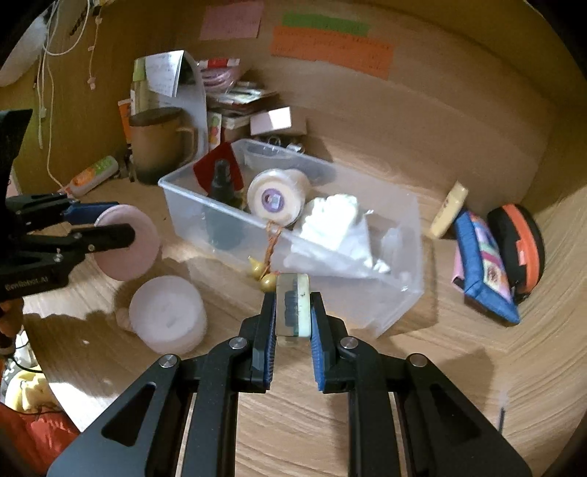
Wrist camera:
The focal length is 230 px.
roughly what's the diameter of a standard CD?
A standard CD is about 12 cm across.
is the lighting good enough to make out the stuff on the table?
Yes, the table is well lit and the objects on it are easy to make out.
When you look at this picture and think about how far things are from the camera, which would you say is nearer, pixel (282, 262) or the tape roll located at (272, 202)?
Pixel (282, 262)
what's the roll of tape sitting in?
A clear plastic bin
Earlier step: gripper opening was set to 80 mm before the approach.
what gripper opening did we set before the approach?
80 mm
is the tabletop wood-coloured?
Yes, it is
